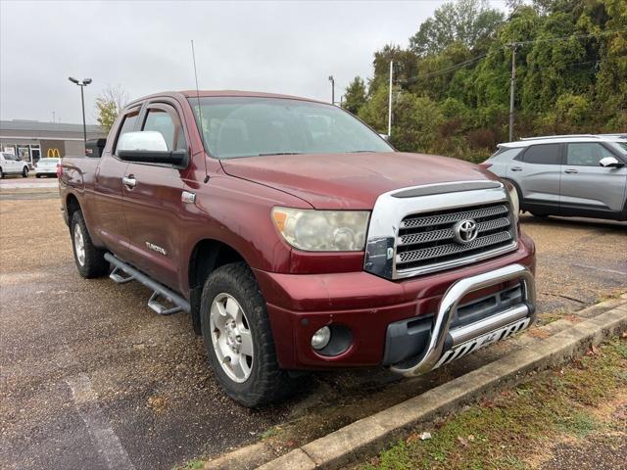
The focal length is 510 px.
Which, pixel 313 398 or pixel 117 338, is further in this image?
pixel 117 338

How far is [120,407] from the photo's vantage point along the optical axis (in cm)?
290

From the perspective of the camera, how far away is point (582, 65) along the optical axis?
4288 centimetres

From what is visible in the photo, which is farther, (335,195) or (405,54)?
(405,54)

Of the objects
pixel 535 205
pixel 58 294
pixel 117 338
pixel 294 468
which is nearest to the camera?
pixel 294 468

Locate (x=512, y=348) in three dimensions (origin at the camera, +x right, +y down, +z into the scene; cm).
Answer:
(135, 77, 349)

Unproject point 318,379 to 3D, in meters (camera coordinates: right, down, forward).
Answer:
(0.03, 0.89, 3.18)

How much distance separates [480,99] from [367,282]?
55.2m

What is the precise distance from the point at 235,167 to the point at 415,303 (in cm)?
128

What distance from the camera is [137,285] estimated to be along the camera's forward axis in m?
5.44

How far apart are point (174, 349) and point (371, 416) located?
1740 millimetres

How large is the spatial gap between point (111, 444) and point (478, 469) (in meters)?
1.75

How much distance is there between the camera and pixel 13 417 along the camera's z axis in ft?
9.22

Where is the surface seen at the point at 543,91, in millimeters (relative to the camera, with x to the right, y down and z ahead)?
(20242, -12646, 45312)

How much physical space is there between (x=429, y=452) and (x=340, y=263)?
0.97m

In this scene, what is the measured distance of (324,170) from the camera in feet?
9.09

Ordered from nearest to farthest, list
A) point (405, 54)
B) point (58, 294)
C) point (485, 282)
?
point (485, 282), point (58, 294), point (405, 54)

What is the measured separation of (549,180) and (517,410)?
6979 mm

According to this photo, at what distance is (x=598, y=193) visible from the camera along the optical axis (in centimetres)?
810

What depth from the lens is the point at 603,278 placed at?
17.6ft

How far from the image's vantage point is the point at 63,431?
2668 millimetres

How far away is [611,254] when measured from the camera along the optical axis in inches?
262

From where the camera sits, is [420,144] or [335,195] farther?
[420,144]
